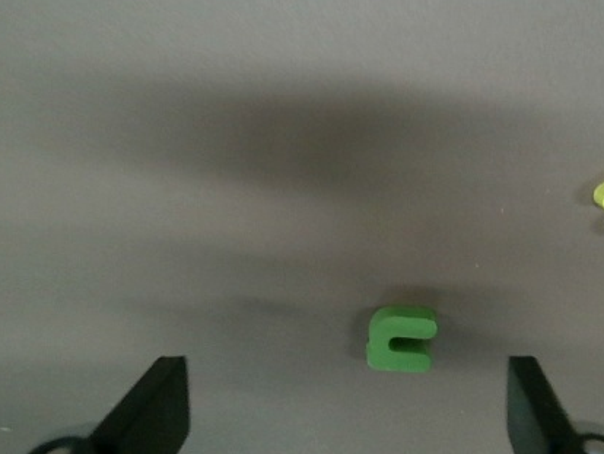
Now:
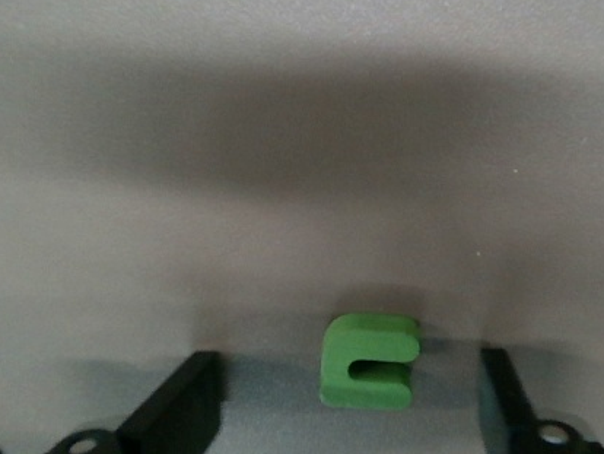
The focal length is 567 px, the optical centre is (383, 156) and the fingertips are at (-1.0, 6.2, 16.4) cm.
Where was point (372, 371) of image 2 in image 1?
[404, 345]
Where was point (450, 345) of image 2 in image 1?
[456, 326]
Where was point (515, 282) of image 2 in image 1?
[502, 286]
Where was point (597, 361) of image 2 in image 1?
[560, 343]
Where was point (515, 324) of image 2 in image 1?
[503, 317]
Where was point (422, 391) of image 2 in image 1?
[437, 360]
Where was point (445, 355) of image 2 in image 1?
[453, 333]
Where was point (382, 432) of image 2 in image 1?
[408, 387]
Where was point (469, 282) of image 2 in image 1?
[470, 284]
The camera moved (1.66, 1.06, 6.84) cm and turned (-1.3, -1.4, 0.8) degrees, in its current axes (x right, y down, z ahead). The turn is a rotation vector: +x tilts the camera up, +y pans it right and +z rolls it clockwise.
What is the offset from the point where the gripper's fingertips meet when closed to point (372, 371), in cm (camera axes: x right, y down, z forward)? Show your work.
Same point in image 1: (404, 345)
Lens distortion: small
Without the rotation = (404, 345) rotated by (1.3, 1.4, -0.8) degrees = (420, 331)
Disparity in x = 420 − 372 = 48 px
Pixels from centre = 420 − 383 = 37 px
Depth = (focal length × move right − pixels from centre × move ahead) / disparity = (567 × 1.66 − 37 × 6.84) / 48 = (941.22 − 253.08) / 48 = 688.14 / 48 = 14.3 cm
Right of the camera = (x − centre x) × depth / focal length = (372 − 383) × 14.3 / 567 = -0.3 cm
Down from the camera = (y − centre y) × depth / focal length = (371 − 156) × 14.3 / 567 = 5.4 cm
Offset = (right, down, depth) − fingertips = (-0.3, 5.4, 14.3) − (-1.0, 6.2, 16.4) = (0.7, -0.8, -2.1) cm
Between the fingers? yes
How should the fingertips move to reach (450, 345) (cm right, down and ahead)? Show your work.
Same point in image 1: (456, 326)
Lens distortion: small
Without the rotation = (456, 326) rotated by (1.3, 1.4, -0.8) degrees = (472, 312)
Disparity in y = 312 − 345 = -33 px
Pixels from centre = 312 − 156 = 156 px
Depth = (focal length × move down − pixels from centre × move ahead) / disparity = (567 × 1.06 − 156 × 6.84) / (-33) = (601.02 − 1067.04) / (-33) = -466.02 / (-33) = 14.1 cm
Right of the camera = (x − centre x) × depth / focal length = (450 − 383) × 14.1 / 567 = 1.7 cm
Down from the camera = (y − centre y) × depth / focal length = (345 − 156) × 14.1 / 567 = 4.7 cm
Offset = (right, down, depth) − fingertips = (1.7, 4.7, 14.1) − (-1.0, 6.2, 16.4) = (2.7, -1.5, -2.3) cm
Between the fingers? maybe
